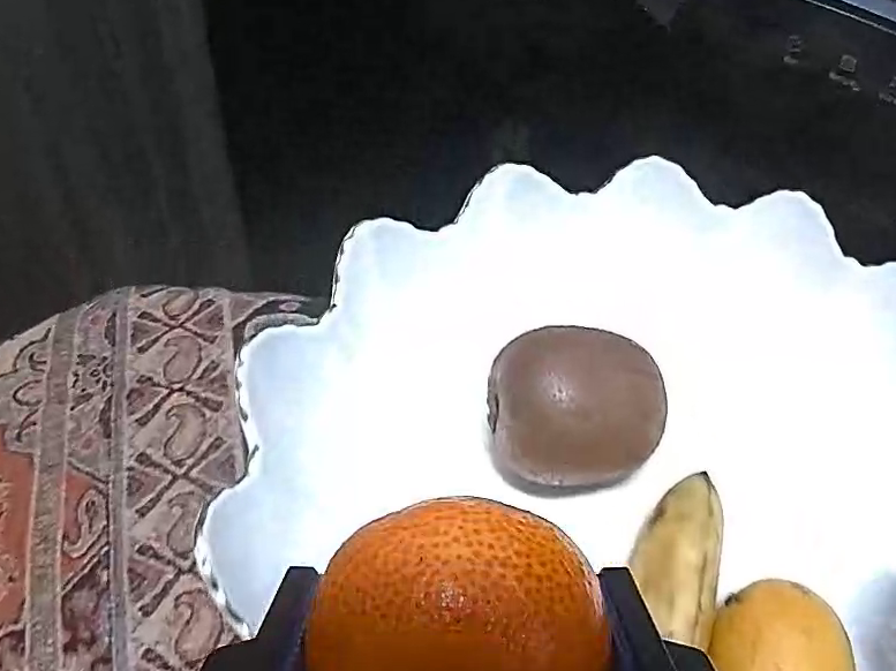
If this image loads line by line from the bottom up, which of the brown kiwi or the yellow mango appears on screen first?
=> The yellow mango
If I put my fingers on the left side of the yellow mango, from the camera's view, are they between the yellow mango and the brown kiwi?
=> Yes
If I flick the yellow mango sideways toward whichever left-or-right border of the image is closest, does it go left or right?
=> Right
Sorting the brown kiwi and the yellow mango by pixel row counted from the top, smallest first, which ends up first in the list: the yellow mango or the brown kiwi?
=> The brown kiwi
